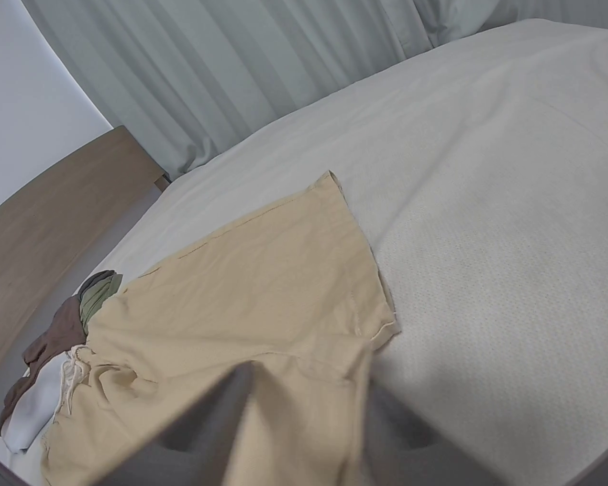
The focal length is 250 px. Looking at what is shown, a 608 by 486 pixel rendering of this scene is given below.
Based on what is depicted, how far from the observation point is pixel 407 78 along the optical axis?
1.779ft

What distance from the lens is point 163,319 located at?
9.34 inches

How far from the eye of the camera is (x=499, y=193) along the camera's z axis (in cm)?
15.4

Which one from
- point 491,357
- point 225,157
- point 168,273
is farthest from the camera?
point 225,157

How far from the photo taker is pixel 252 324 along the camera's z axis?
163 mm

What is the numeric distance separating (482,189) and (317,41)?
0.983 m

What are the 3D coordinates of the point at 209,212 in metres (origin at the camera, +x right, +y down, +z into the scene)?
(-0.194, -0.061, 0.489)

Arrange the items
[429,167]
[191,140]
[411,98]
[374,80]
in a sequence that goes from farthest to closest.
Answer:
[191,140] > [374,80] > [411,98] > [429,167]

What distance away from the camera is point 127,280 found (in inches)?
19.30

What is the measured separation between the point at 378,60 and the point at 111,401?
1.208m

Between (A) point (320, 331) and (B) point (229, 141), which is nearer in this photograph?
(A) point (320, 331)

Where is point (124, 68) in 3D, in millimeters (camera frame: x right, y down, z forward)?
(-895, -866, 889)

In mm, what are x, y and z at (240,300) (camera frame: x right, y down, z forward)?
(-55, 50, 209)

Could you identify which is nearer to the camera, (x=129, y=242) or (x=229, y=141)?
(x=129, y=242)

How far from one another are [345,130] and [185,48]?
0.986m

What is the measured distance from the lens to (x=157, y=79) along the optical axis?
3.177 feet

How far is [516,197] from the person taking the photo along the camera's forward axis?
0.142 metres

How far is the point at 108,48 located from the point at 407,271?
1.571 m

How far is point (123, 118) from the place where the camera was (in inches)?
41.30

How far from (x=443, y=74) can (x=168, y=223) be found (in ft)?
2.550

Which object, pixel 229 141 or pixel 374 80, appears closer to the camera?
pixel 374 80

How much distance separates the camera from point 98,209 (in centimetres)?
93.1

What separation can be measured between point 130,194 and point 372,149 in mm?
1257
